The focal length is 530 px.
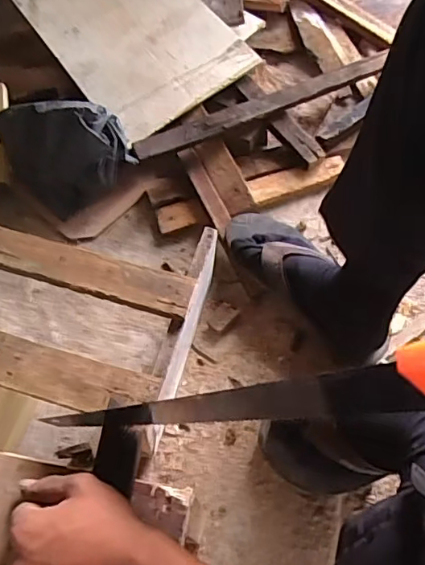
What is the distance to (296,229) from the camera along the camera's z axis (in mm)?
808

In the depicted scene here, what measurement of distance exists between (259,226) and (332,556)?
1.372 ft

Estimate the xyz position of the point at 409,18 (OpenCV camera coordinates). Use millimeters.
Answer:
(145, -195, 374)

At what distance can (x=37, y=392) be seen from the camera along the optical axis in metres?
0.53

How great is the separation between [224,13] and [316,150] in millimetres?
329

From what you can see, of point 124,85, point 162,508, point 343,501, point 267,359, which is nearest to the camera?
point 162,508

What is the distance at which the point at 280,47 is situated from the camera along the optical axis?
0.97 m

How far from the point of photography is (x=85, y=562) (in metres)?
0.37

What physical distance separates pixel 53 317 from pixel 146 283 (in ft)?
0.81

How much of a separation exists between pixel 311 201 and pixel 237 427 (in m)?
0.36

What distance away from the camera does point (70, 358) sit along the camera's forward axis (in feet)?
1.79

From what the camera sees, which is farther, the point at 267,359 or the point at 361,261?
the point at 267,359

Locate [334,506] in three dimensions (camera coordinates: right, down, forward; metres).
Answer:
(0.144, 0.261, 0.649)

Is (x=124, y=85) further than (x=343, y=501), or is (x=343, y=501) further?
(x=124, y=85)

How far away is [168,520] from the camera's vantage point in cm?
44.0

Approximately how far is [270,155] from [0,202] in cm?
43.9

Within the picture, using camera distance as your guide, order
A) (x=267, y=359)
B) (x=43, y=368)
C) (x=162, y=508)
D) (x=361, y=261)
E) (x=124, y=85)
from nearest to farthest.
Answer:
(x=162, y=508) < (x=43, y=368) < (x=361, y=261) < (x=267, y=359) < (x=124, y=85)

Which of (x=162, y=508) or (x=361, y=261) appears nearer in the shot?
(x=162, y=508)

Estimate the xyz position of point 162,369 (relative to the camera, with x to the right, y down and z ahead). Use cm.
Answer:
(-5.1, 8.8, 56.4)

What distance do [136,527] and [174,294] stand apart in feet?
0.83

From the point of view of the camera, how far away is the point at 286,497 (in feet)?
2.13

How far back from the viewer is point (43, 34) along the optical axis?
90.1 centimetres

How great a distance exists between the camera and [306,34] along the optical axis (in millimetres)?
963
